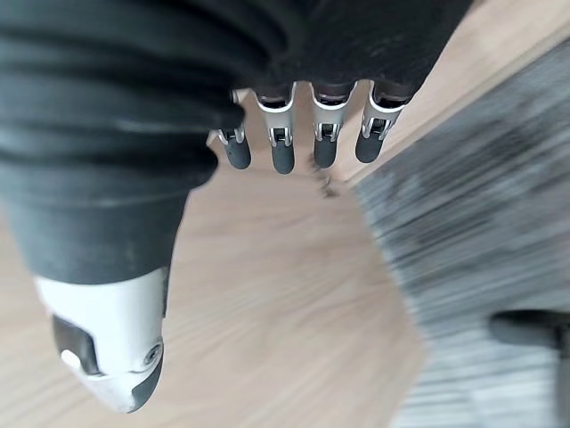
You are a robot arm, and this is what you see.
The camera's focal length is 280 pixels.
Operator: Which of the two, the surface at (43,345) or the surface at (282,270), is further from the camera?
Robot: surface at (282,270)
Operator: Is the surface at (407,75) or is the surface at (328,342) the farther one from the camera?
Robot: surface at (328,342)
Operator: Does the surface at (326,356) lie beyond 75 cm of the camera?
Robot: No
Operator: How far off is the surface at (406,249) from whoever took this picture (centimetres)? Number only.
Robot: 62.6
